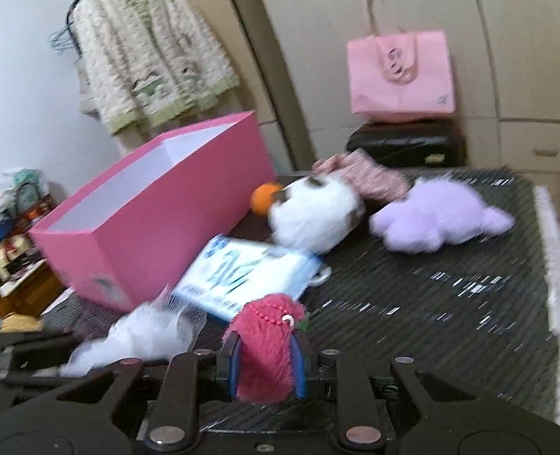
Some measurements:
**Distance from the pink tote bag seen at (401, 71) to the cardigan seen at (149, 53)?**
82.9 centimetres

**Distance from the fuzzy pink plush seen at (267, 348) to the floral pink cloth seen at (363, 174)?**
23.1 centimetres

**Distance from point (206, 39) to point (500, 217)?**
123.4 centimetres

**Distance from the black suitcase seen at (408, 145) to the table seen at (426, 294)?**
74.3 centimetres

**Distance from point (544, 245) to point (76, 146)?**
177.2 centimetres

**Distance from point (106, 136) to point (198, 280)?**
157.8 centimetres

